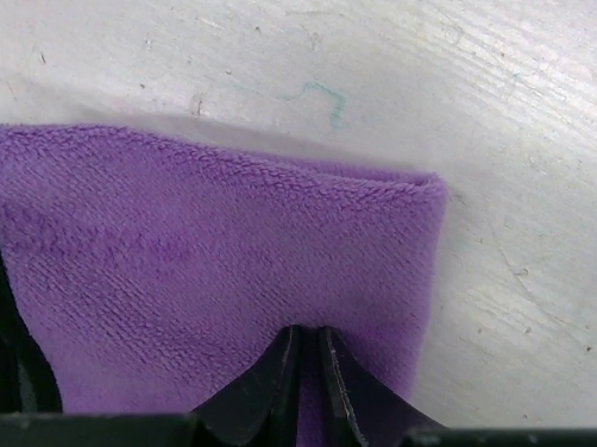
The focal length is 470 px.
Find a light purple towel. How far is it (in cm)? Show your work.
Pixel: (162, 256)
Edge pixels: (6, 269), (432, 269)
Size in the image = 432 - 6 = 426 px
Physical size ≈ 13.4 cm
Distance from the camera = focal length * physical size / size in the image = 470 * 13.4 / 426 = 14.8 cm
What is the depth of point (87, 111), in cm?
14.1
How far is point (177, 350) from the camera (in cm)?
15.4
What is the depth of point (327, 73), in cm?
12.5
